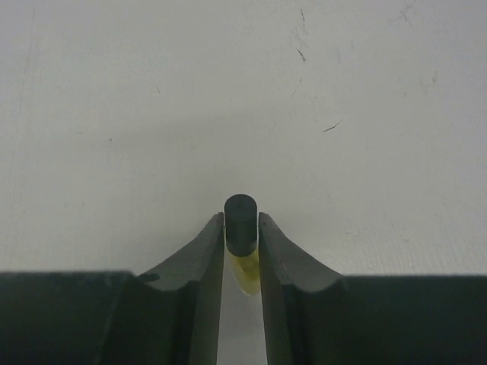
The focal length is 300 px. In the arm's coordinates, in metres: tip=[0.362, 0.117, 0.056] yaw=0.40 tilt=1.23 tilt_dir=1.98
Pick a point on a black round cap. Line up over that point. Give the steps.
Black round cap: at (240, 207)
Spot straight below the gripper: (241, 221)
Error right in the picture ≈ -0.001 m
Error up in the picture ≈ 0.001 m
Picture right, in the arm's axes = (cos(yaw), sin(yaw)) = (cos(0.40), sin(0.40)) = (0.921, 0.389)
Picture up, in the arm's axes = (-sin(yaw), cos(yaw)) = (-0.389, 0.921)
Move = error right × picture right + error up × picture up = -0.001 × (0.921, 0.389) + 0.001 × (-0.389, 0.921) = (-0.001, 0.001) m
New position = tip + move = (0.362, 0.117) + (-0.001, 0.001) = (0.361, 0.118) m
Distance to move = √((-0.001)² + 0.001²) = 0.001 m
Lined up before the move (within 0.02 m)? 0.001 < 0.02, so yes
